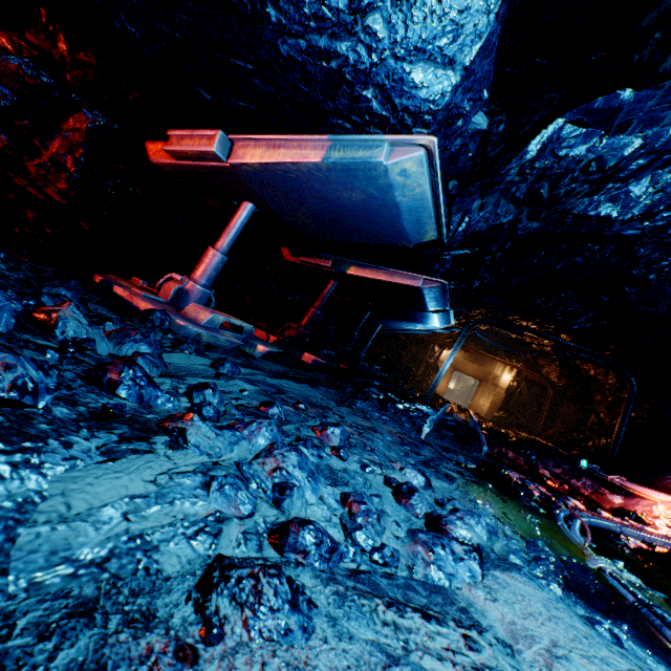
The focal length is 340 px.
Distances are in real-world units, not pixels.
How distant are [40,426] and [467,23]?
9.41 feet

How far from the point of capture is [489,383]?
22.4m

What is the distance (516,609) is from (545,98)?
5.28 metres

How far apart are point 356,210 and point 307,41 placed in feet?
5.06

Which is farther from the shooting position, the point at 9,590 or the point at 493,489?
the point at 493,489

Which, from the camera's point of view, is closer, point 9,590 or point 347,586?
point 9,590

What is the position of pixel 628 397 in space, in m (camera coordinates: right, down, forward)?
(8.51, 1.81, 9.74)

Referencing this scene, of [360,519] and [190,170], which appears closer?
[360,519]

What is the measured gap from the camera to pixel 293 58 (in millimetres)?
2258

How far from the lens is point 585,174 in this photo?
11.8 feet

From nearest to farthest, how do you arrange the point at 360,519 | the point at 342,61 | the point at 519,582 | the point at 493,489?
the point at 360,519, the point at 519,582, the point at 342,61, the point at 493,489

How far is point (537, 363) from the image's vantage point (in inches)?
671

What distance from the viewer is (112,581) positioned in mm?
673

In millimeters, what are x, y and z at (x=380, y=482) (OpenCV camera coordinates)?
(263, 871, 1983)

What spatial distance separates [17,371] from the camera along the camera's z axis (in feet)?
3.08

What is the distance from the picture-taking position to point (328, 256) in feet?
19.1

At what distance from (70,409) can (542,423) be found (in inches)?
919

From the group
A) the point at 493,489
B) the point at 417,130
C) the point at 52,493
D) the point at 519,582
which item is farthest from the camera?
the point at 493,489

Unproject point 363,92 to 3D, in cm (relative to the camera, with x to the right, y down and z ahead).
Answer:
(20, -175, 242)

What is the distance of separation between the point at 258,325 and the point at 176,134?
406 centimetres

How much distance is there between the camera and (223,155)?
3.18m

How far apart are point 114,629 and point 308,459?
1070 millimetres

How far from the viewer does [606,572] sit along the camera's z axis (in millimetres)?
2338
